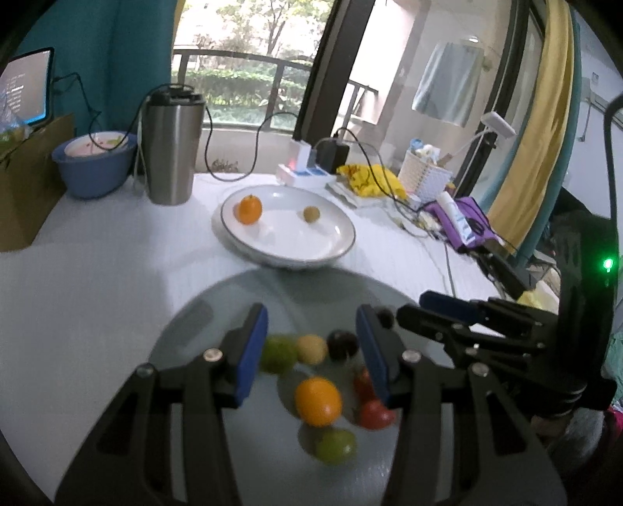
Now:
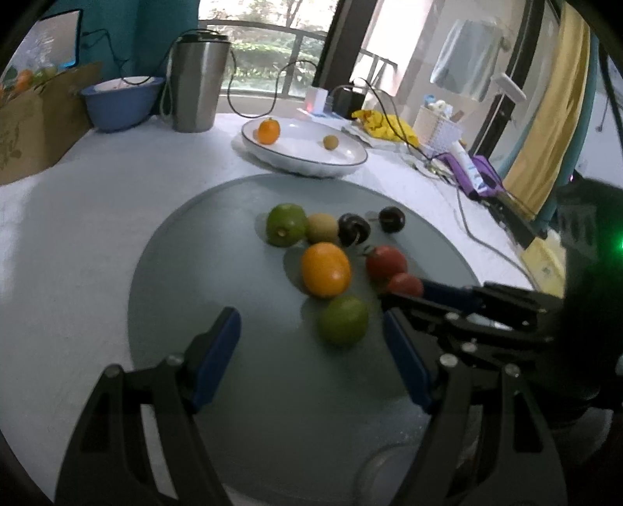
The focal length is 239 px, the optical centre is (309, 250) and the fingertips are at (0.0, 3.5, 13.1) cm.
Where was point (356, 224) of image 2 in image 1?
[346, 341]
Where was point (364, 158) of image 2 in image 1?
[352, 239]
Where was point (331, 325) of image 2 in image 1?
[326, 454]
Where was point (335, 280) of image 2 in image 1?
[327, 413]
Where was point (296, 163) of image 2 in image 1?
[280, 262]
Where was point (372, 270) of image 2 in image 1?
[360, 388]
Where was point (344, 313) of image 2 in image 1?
[336, 443]
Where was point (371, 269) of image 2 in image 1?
[359, 386]
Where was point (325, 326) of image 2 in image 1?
[320, 452]
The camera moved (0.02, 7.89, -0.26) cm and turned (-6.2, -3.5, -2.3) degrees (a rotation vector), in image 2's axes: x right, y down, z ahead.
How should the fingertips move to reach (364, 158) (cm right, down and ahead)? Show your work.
Same point in image 1: (352, 239)
Lens distortion: too large to triangulate
Depth by eye ~ 29.6 cm
Right of the camera ~ 7.3 cm
Down from the camera ~ -12.4 cm
Offset = (right, down, depth) - fingertips = (7.3, -12.4, 29.6) - (0.0, 3.5, 13.1) = (7.3, -15.9, 16.5) cm
Between the fingers? no
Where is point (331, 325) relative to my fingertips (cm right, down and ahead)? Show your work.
Same point in image 1: (326, 454)
Lens distortion: too large to triangulate
Depth by eye ~ 12.4 cm
Right of the camera = (x - centre x) * depth / focal length = (331 - 309) * 12.4 / 239 = 1.1 cm
Down from the camera = (y - centre y) * depth / focal length = (325 - 250) * 12.4 / 239 = 3.9 cm
Offset = (right, down, depth) - fingertips = (1.1, 3.9, 12.4) - (0.0, 3.5, 13.1) = (1.1, 0.4, -0.7) cm
Between the fingers? yes
